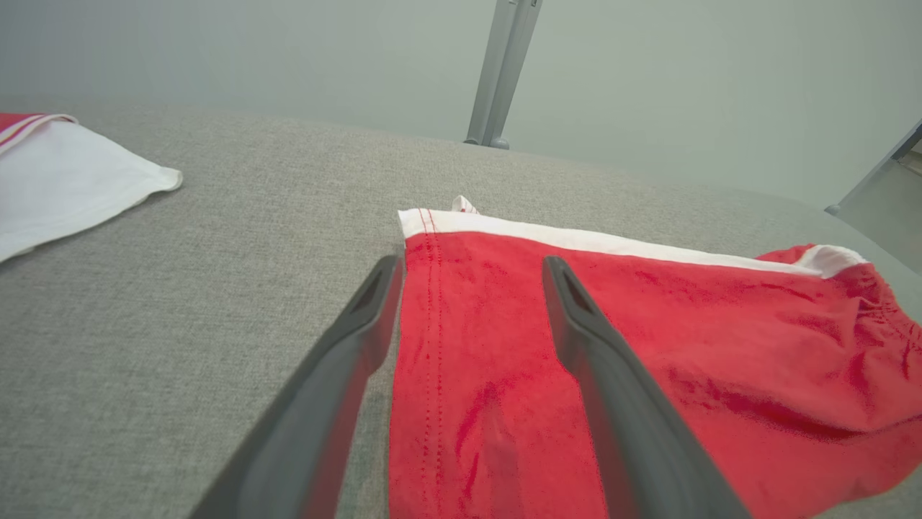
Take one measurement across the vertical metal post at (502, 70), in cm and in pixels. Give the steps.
Real size ≈ 6.7 cm
Opposite edges: (482, 66), (519, 74)
Apparent size = √((519 − 482)² + (74 − 66)²) = 38 px
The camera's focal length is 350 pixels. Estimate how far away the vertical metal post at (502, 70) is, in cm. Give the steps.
Depth = focal length × real size ÷ apparent size = 350 × 6.7 ÷ 38 = 61.7 cm
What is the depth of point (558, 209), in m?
0.285
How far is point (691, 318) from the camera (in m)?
0.204
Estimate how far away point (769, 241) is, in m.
0.333
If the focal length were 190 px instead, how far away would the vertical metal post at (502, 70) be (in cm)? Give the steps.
Depth = focal length × real size ÷ apparent size = 190 × 6.7 ÷ 38 = 33.5 cm
